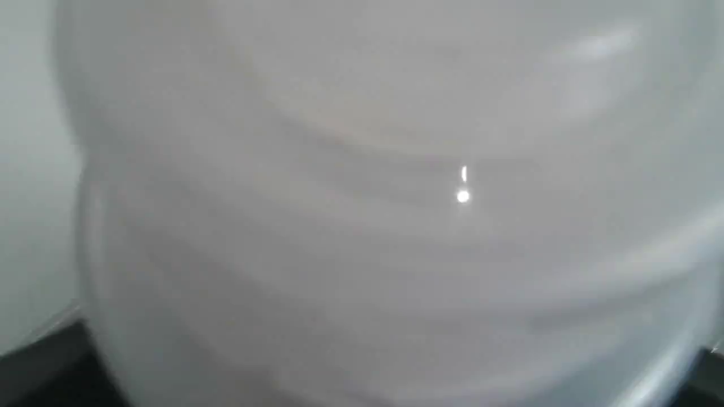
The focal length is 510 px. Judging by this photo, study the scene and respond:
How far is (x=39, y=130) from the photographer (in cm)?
23.1

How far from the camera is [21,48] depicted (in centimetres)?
25.5

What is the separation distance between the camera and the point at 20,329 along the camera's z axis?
0.611 feet

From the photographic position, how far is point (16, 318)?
0.188 meters

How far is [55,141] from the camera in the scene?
227 millimetres

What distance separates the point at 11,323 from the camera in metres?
0.187

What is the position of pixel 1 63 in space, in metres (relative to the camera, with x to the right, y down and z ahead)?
(-0.178, -0.063, 0.250)

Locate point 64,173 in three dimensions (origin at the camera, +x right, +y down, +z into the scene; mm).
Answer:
(-128, -8, 219)

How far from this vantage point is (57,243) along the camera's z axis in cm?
20.3

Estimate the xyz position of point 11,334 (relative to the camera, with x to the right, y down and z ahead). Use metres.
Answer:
(-0.129, 0.052, 0.185)

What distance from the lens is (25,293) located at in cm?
19.3

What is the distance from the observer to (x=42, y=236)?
0.673 ft

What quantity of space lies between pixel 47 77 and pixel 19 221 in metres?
0.078
